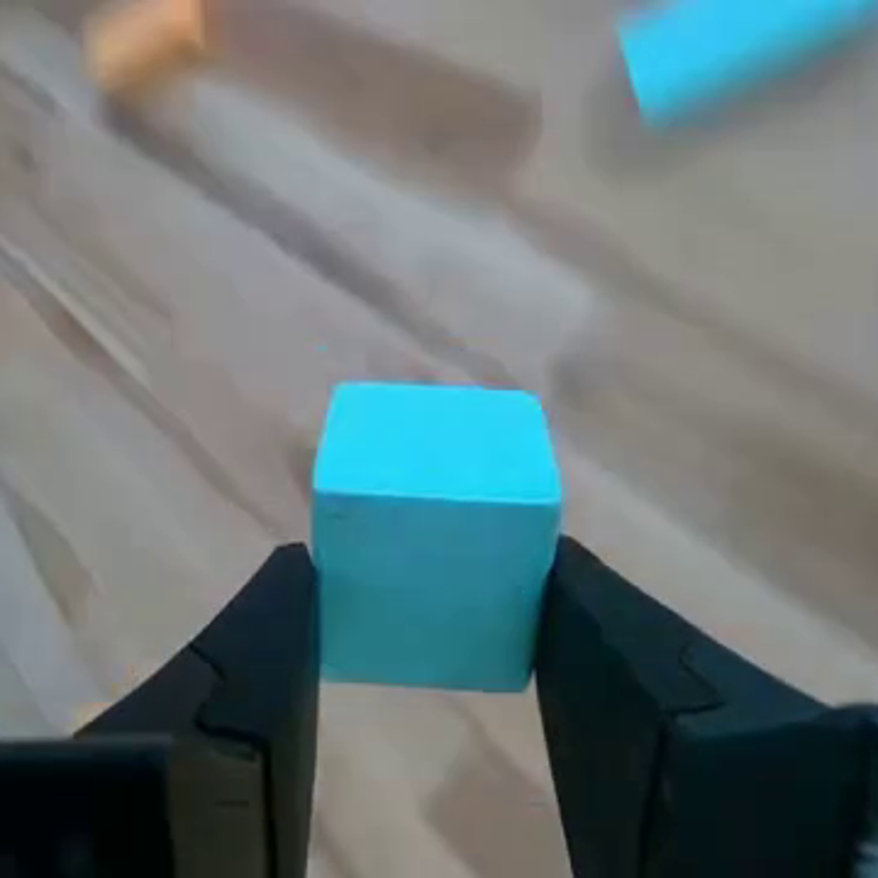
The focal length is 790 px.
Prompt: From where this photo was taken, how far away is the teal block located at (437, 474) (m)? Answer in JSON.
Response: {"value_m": 0.095}

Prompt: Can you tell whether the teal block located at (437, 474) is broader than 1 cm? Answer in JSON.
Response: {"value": true}

